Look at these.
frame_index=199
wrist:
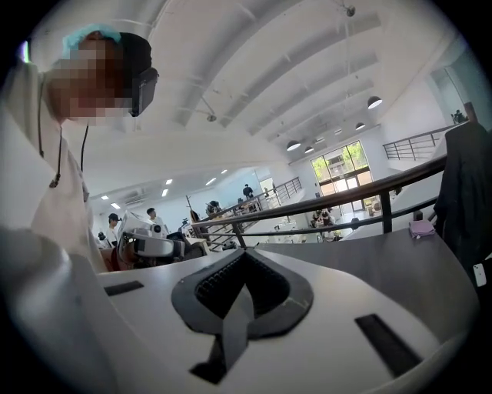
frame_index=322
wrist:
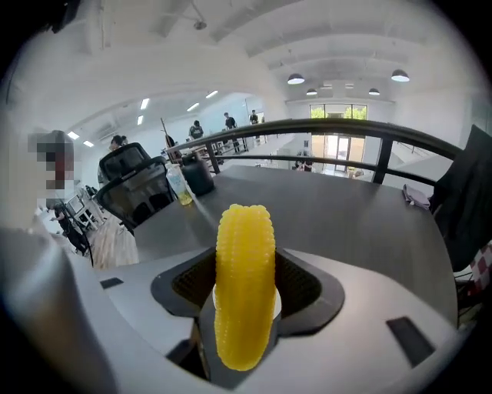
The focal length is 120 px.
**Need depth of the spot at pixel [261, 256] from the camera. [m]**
0.078

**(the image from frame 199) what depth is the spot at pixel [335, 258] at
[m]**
0.453

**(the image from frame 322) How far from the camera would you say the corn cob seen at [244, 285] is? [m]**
0.072

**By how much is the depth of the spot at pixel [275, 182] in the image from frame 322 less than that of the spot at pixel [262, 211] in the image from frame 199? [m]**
0.463

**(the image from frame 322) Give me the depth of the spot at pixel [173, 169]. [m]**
0.463

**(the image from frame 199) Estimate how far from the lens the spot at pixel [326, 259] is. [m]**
0.479

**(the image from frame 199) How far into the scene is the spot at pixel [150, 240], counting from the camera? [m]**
0.151

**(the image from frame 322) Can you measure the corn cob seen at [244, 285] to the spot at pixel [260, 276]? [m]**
0.013

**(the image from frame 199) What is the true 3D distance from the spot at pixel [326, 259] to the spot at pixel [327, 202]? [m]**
0.331

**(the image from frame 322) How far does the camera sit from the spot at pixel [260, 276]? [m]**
0.074

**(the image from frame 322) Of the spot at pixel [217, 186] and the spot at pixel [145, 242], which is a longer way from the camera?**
spot at pixel [217, 186]

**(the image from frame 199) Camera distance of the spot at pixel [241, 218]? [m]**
1.167

